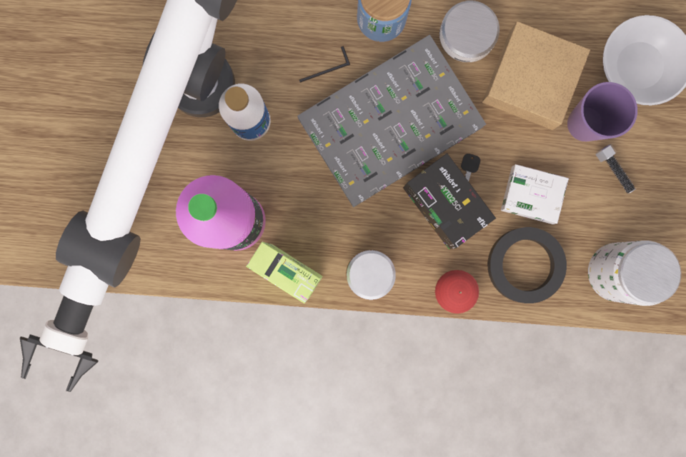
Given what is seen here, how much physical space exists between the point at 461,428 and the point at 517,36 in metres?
1.22

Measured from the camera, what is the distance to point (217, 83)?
1.21 metres

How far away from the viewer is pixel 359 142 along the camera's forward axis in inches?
48.05

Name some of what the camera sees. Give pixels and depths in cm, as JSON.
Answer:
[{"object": "hex key", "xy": [331, 69], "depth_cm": 124.6}, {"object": "cup", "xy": [603, 113], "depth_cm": 123.2}]

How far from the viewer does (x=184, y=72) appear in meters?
1.04

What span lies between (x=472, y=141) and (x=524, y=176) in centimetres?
9.4

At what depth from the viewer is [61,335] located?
1111 millimetres

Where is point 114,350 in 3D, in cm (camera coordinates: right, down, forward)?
(-58.5, 31.4, 213.4)

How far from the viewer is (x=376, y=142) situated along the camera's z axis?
1.22m

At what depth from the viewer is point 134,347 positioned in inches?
84.03

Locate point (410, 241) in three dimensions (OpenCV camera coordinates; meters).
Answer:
(0.101, 0.020, 1.240)

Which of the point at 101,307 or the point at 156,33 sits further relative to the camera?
the point at 101,307

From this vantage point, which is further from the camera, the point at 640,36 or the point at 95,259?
the point at 640,36

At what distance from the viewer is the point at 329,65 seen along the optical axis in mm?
1251

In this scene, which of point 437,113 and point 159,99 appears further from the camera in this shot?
point 437,113

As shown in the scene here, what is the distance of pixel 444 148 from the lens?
122.1 cm

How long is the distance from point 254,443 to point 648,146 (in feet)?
4.26

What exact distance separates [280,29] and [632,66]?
20.88 inches
